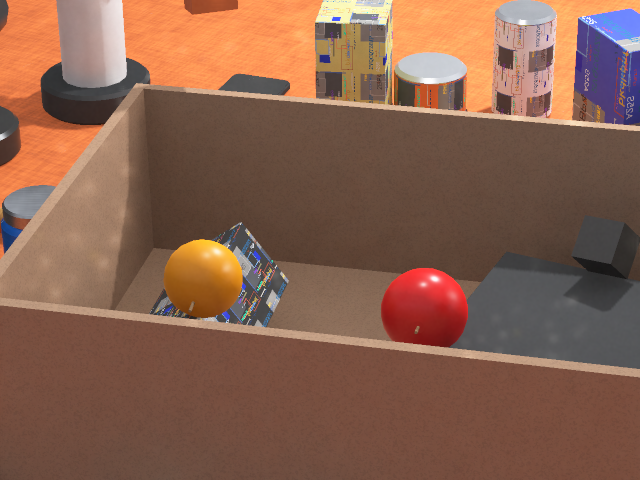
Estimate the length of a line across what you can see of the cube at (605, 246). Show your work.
Actual size ≈ 4.7 cm
Endpoints: (597, 272), (614, 221)
Size in pixels = √((614 − 597)² + (272 − 221)²) = 54 px
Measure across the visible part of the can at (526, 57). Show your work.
Actual size ≈ 6.4 cm
Endpoints: (493, 56), (553, 59)
Size in pixels = √((553 − 493)² + (59 − 56)²) = 60 px
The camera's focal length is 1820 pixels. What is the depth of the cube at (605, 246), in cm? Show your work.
Distance = focal length × actual size ÷ size in pixels = 1820 × 4.7 ÷ 54 = 158.4 cm
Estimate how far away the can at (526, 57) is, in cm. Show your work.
Distance = focal length × actual size ÷ size in pixels = 1820 × 6.4 ÷ 60 = 194.1 cm
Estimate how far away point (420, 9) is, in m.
2.283
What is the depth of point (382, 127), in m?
1.630
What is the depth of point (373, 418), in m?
1.305
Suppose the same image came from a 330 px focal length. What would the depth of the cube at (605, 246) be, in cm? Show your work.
Distance = focal length × actual size ÷ size in pixels = 330 × 4.7 ÷ 54 = 28.7 cm
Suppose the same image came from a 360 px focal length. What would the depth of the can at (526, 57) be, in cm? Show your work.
Distance = focal length × actual size ÷ size in pixels = 360 × 6.4 ÷ 60 = 38.4 cm
